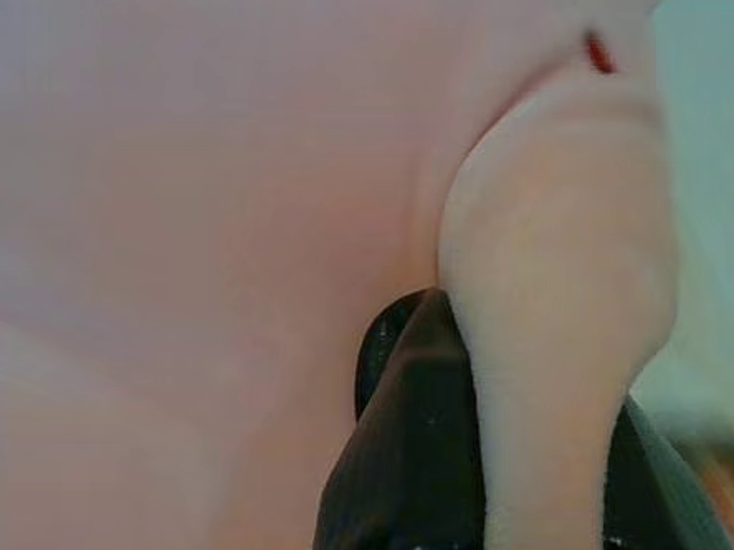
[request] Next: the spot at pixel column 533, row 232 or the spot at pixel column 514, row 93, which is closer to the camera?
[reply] Closer: the spot at pixel column 533, row 232
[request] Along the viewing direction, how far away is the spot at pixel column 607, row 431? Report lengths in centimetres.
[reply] It's 6.0 centimetres away.
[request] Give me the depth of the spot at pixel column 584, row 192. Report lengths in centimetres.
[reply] Roughly 8.2 centimetres from the viewpoint.
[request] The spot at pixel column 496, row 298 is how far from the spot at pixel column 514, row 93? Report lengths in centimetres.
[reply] It comes to 4.6 centimetres.
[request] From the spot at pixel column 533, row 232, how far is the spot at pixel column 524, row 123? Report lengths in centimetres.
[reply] approx 2.8 centimetres
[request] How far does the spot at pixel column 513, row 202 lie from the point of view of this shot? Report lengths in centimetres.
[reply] Close to 8.2 centimetres.
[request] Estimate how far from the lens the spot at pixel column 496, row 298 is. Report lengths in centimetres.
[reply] Approximately 7.0 centimetres.
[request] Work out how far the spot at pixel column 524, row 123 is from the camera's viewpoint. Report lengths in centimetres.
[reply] Depth: 9.7 centimetres.
